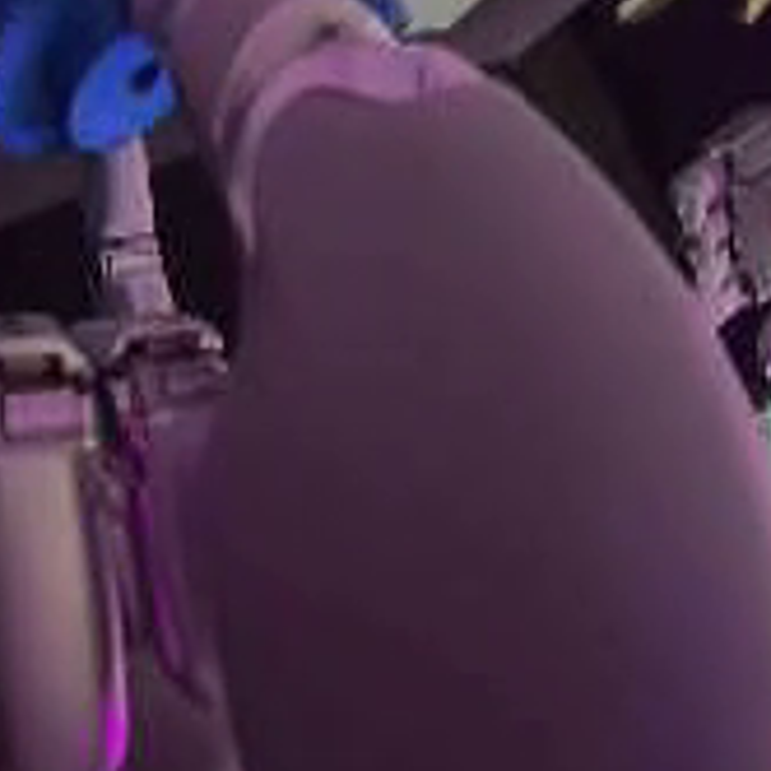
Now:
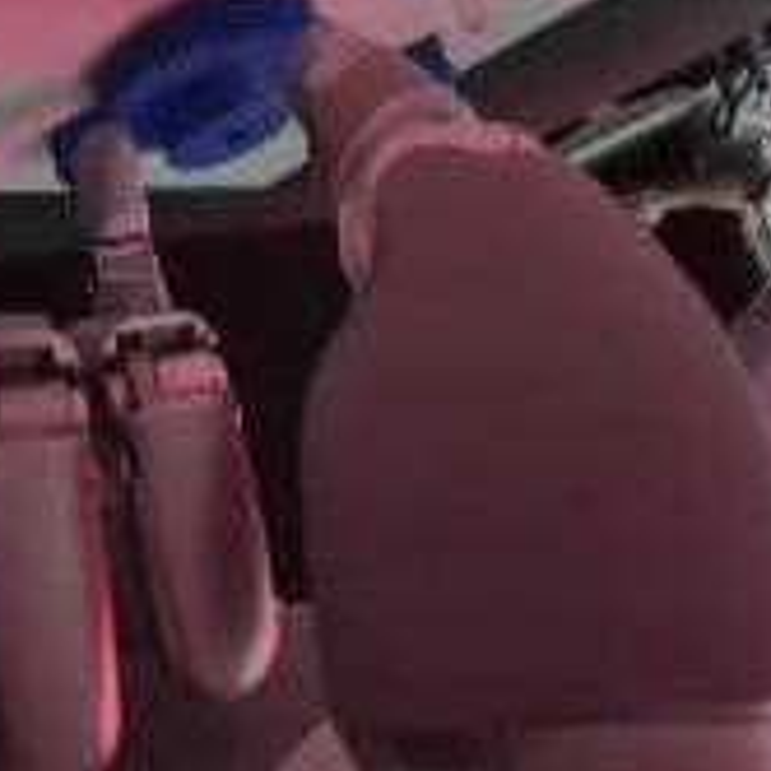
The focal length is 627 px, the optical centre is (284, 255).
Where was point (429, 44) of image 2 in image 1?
out of view
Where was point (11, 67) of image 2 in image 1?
out of view
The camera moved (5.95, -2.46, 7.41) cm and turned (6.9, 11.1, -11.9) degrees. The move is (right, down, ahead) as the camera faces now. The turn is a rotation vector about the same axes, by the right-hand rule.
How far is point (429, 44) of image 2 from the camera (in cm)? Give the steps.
Same point in image 1: out of view, so can't triangulate
Estimated depth ≈ 21.6 cm
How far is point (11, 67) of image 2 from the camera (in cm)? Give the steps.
Same point in image 1: out of view, so can't triangulate
Estimated depth ≈ 13.1 cm
